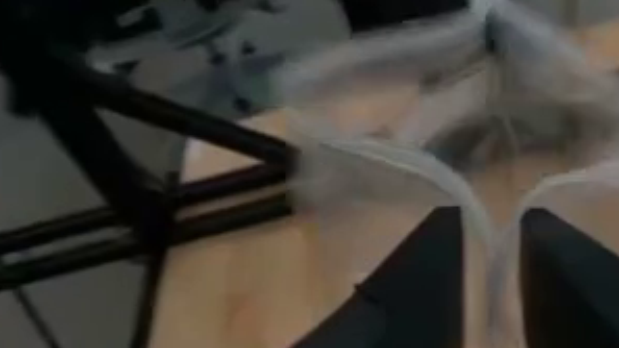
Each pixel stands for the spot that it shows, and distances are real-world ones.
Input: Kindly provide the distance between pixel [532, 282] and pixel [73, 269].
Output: Close to 76.9 cm.
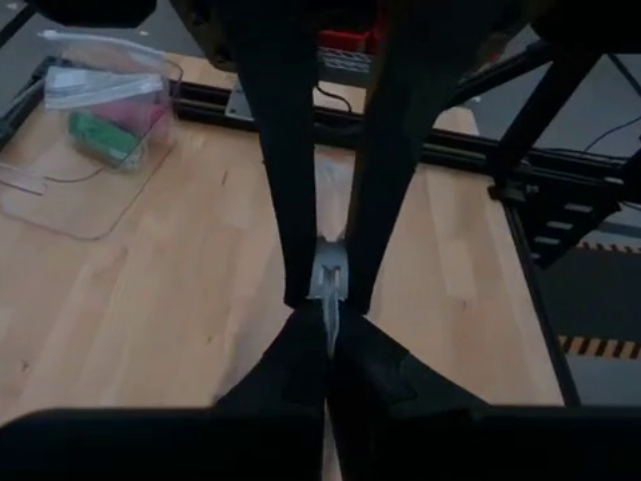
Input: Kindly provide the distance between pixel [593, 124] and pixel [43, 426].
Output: Close to 310.7 cm.
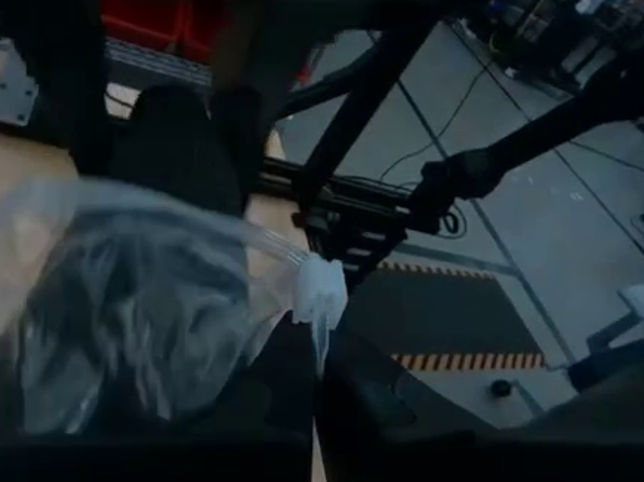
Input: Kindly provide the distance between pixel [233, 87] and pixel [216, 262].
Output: Close to 5.2 cm.
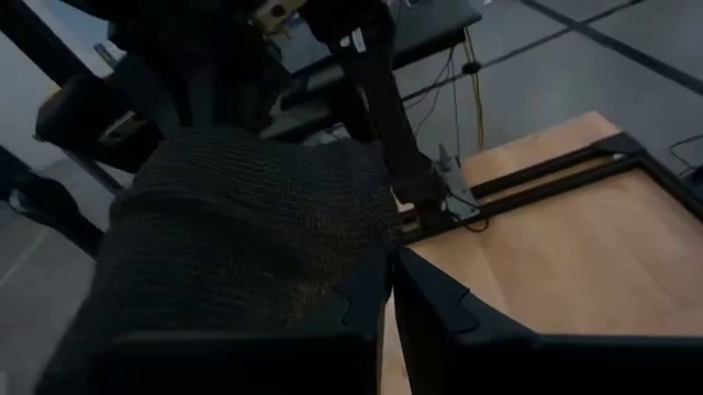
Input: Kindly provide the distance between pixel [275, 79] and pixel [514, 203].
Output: Close to 59.5 cm.
